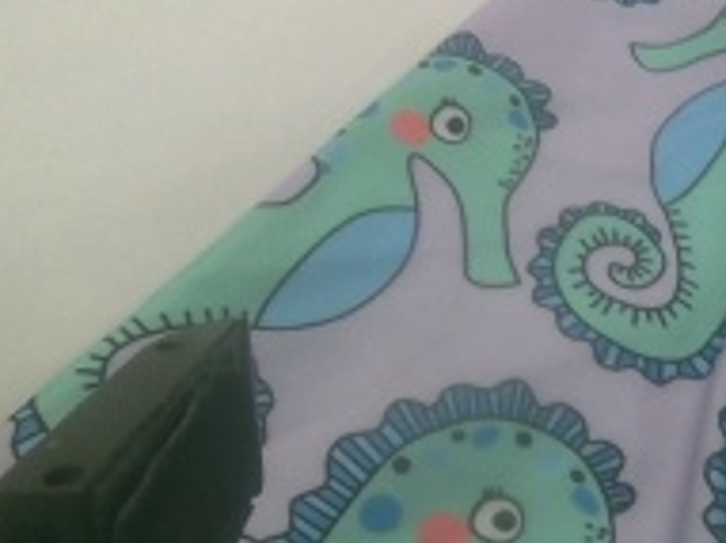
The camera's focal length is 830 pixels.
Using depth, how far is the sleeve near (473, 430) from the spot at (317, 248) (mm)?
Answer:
48 millimeters
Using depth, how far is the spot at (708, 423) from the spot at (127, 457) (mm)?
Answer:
105 millimeters
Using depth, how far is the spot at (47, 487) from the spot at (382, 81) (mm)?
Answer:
141 millimeters
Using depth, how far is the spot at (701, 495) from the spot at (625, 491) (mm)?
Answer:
13 millimeters
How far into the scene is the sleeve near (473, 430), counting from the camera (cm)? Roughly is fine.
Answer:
14 centimeters
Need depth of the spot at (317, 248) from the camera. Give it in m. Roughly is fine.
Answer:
0.16 meters
